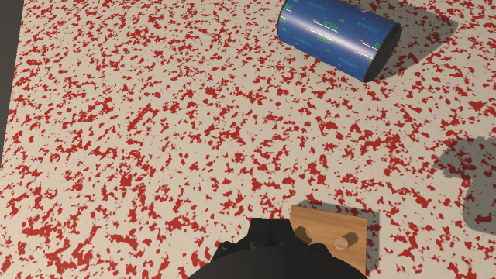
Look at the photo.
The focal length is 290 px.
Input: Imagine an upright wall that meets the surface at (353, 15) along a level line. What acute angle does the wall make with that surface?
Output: 88°
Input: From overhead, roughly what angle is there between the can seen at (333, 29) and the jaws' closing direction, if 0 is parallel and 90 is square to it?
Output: 39°
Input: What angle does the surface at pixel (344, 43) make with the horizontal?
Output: 52°
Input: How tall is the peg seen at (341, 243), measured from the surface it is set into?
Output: 0.7 cm
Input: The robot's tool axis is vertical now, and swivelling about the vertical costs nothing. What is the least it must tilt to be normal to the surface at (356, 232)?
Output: 0°
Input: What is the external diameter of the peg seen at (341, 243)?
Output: 1.0 cm
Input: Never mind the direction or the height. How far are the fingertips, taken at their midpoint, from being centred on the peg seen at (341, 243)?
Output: 5.6 cm
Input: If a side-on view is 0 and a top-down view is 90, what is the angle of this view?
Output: 62°
